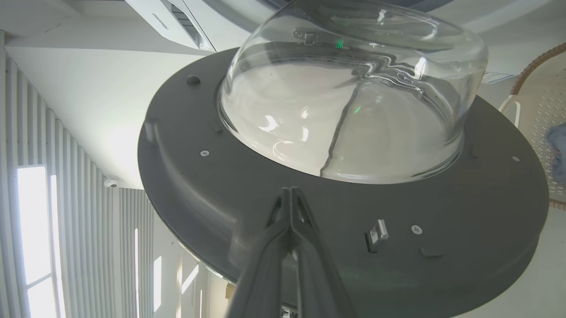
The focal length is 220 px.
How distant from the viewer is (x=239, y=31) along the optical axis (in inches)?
15.49

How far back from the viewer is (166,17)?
37.5cm

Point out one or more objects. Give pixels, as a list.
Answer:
- glass bowl (353,101)
- grey inner ring (441,212)
- door latch (375,234)

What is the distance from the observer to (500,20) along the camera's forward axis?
305 mm

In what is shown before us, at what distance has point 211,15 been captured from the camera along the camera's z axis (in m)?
0.36

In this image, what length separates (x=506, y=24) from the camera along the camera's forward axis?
30.8 centimetres

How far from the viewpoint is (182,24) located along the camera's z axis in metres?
0.39
